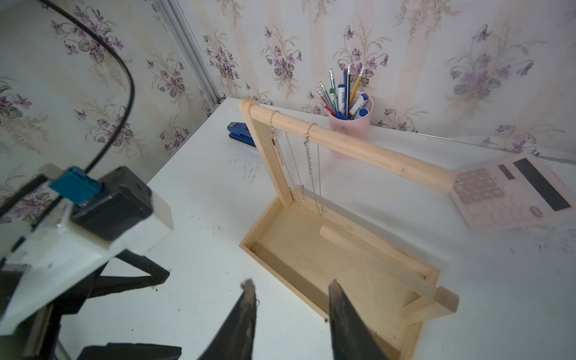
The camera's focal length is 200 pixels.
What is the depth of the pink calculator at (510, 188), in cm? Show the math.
Real size ≈ 12.2 cm
Opposite edges: (503, 160), (521, 226)
Size in pixels = √((521 - 503)² + (226 - 160)²) = 68 px
Distance = focal length × real size / size in pixels = 200 × 12.2 / 68 = 35.9 cm
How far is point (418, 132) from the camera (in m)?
0.519
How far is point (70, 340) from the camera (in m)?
0.382
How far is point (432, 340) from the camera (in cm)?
28.9
